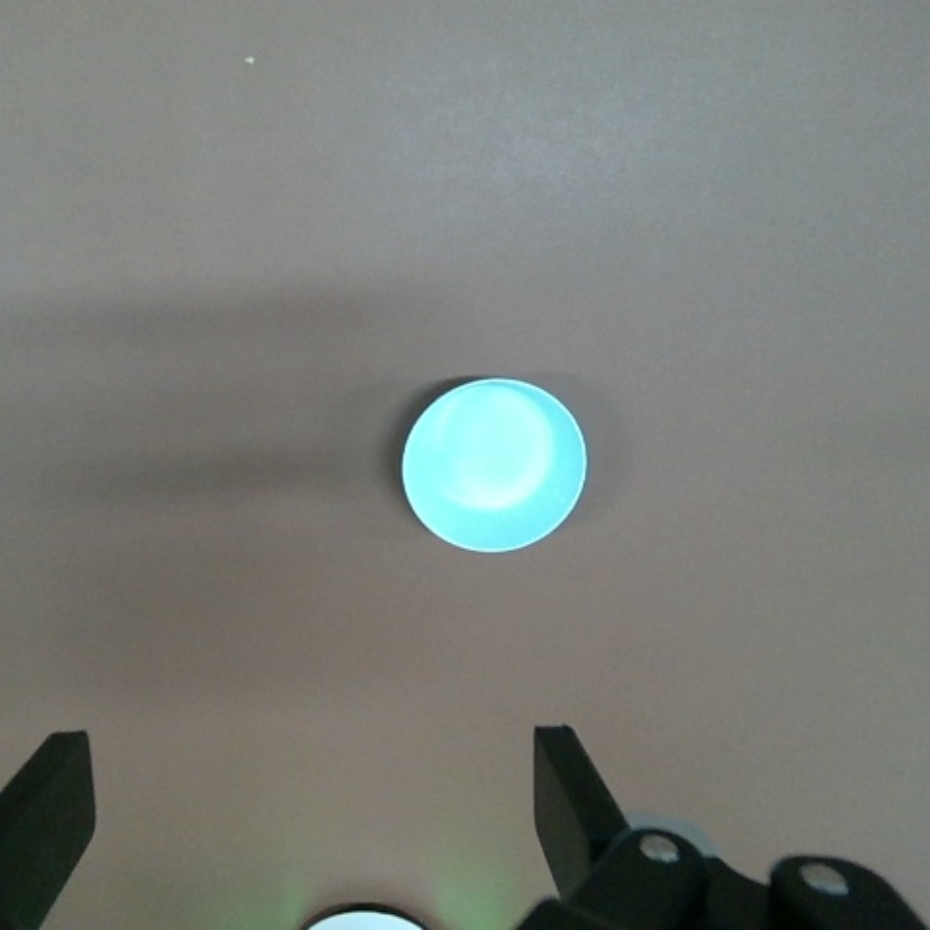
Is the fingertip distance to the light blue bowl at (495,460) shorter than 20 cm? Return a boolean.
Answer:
False
